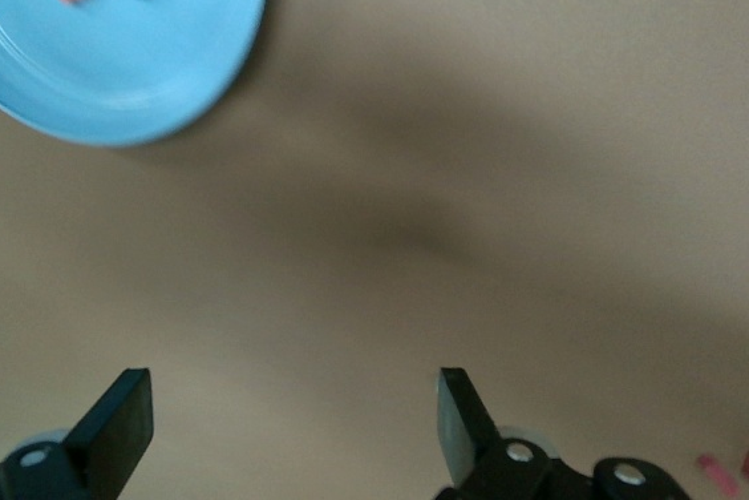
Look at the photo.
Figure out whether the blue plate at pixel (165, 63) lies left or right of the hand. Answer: left
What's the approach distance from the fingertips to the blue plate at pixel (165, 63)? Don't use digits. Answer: eleven centimetres
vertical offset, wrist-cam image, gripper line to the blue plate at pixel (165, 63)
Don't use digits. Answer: twelve centimetres up
